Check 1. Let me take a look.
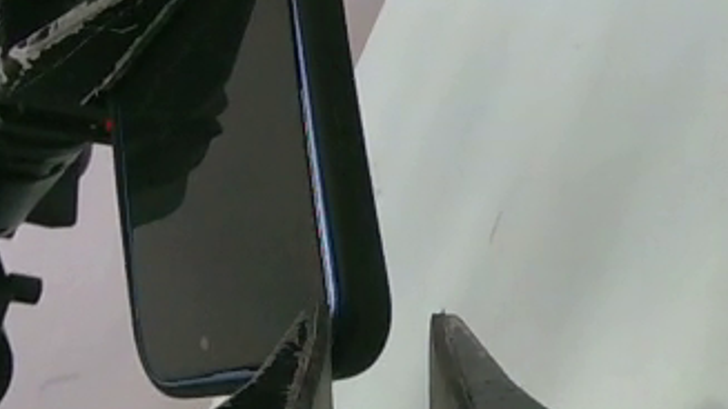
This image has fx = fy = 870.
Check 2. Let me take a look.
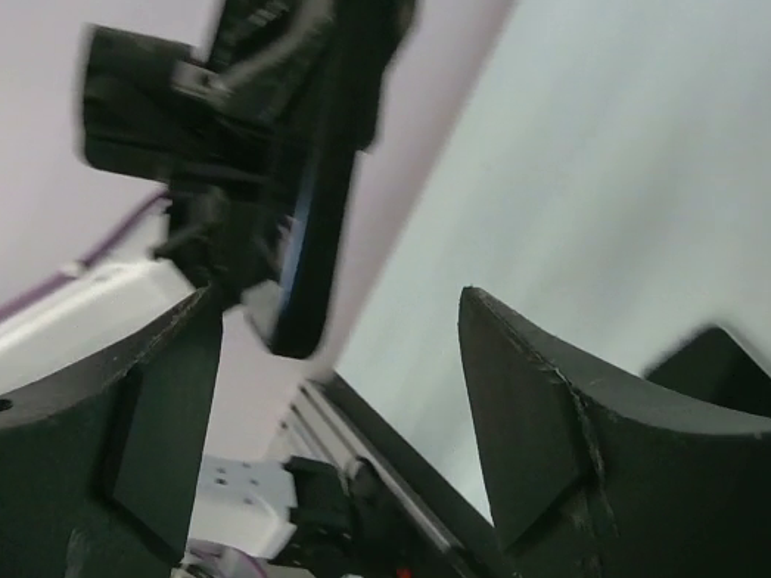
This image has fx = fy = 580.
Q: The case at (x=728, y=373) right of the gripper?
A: Yes
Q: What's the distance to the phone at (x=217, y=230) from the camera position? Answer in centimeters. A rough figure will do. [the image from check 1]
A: It's 17 centimeters away.
